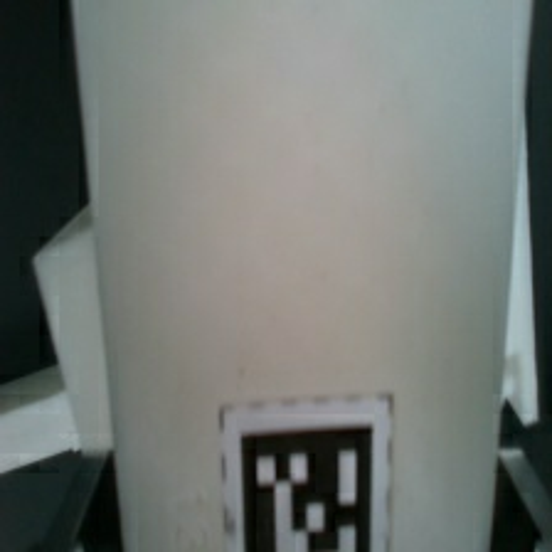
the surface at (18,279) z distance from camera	9.5 inches.
